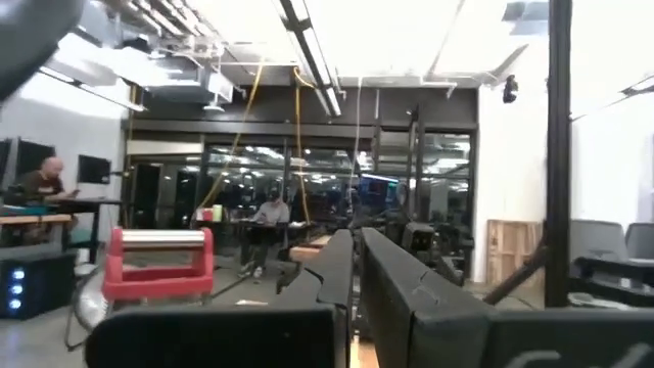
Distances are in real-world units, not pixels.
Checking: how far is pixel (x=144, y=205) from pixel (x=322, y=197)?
2.75 m

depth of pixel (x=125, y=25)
3.55 m

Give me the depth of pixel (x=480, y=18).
3.51 m

